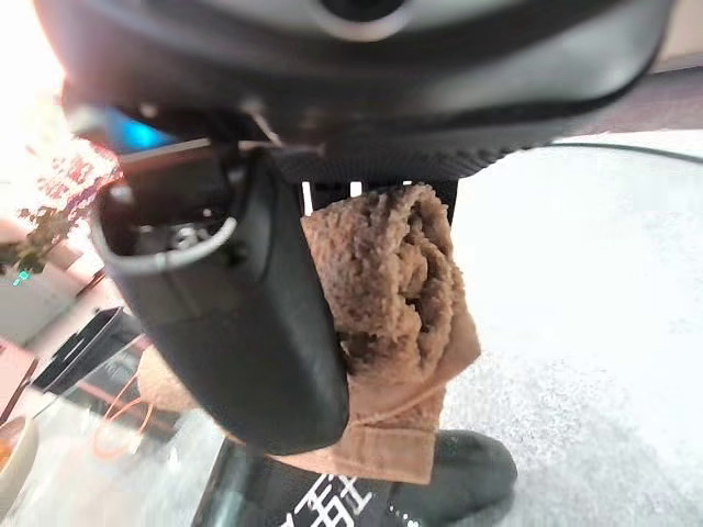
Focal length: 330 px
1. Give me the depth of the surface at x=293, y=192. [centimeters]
8 centimeters
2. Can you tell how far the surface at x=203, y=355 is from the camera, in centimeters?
6 centimeters
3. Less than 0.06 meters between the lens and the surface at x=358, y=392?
no
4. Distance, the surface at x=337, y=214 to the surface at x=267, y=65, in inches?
2 inches
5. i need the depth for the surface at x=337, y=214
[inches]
4 inches
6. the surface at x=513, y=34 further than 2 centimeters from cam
yes
